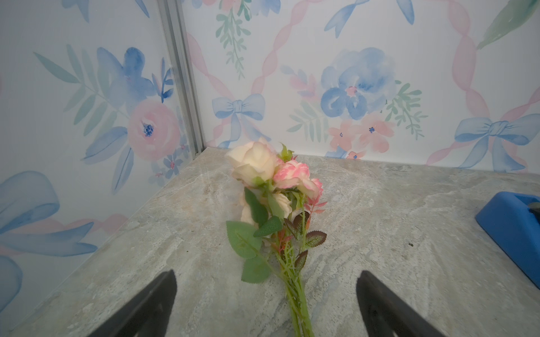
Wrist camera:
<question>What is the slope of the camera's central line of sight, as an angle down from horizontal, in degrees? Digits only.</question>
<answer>31</answer>
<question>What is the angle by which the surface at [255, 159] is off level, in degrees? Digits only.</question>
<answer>60</answer>
